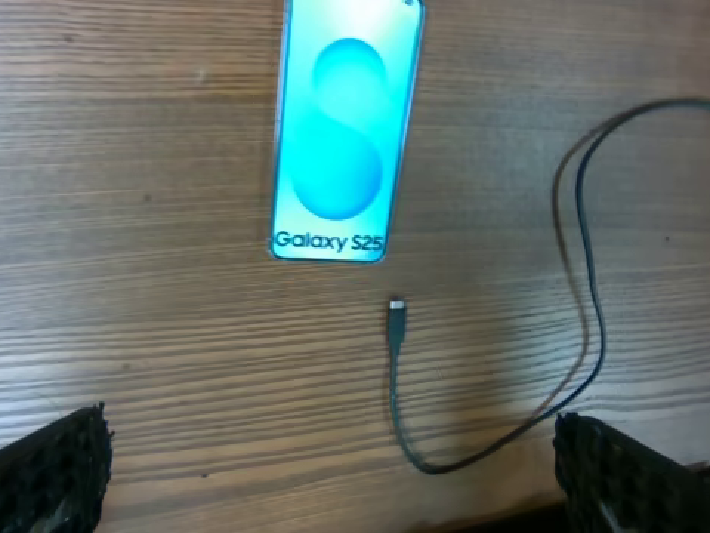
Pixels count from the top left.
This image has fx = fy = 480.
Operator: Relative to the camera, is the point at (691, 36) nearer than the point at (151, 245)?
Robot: nope
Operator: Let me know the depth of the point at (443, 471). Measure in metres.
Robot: about 0.379 metres
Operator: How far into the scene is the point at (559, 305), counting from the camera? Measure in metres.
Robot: about 0.353 metres
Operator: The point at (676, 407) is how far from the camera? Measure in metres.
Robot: about 0.434 metres
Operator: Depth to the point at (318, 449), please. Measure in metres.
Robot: about 0.339 metres
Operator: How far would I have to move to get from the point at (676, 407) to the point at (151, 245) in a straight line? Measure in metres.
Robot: about 0.458 metres
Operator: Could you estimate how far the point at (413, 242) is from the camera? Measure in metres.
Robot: about 0.301 metres
